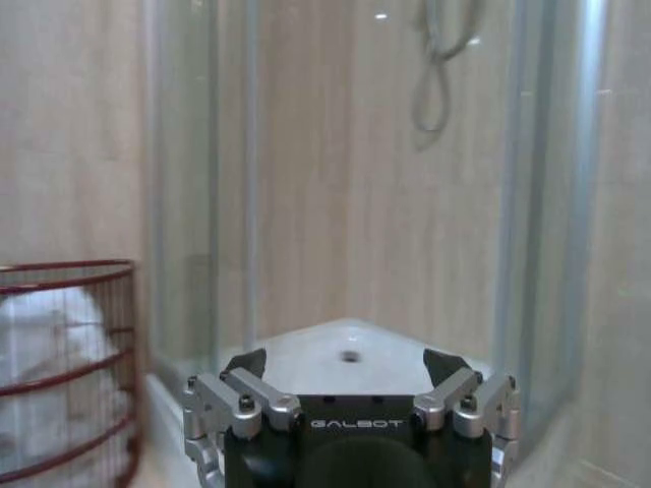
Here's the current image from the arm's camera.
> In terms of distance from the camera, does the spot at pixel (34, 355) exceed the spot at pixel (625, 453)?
no
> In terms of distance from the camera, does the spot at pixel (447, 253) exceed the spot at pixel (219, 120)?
yes
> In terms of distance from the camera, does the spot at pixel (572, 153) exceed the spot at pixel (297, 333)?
no
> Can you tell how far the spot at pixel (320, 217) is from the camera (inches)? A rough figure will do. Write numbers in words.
fifty-five inches
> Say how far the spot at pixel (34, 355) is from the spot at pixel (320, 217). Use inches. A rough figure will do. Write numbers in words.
thirty-eight inches
